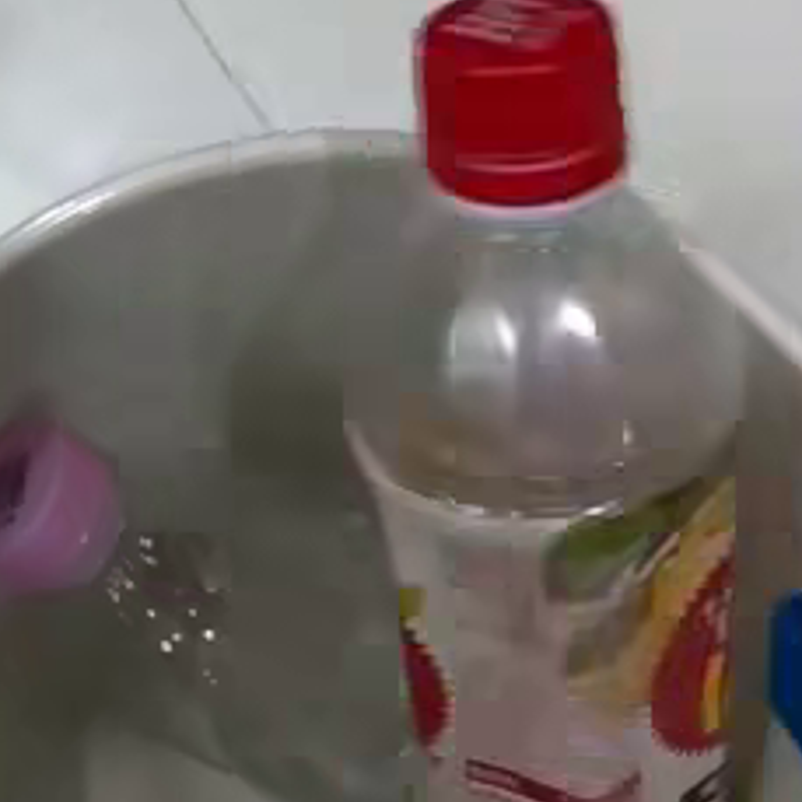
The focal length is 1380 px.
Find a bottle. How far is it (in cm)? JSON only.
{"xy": [541, 411], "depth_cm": 22.3}
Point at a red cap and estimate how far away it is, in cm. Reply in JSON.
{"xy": [534, 117], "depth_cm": 20.6}
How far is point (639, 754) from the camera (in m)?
0.25
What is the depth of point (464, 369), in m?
0.23
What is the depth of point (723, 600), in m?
0.24
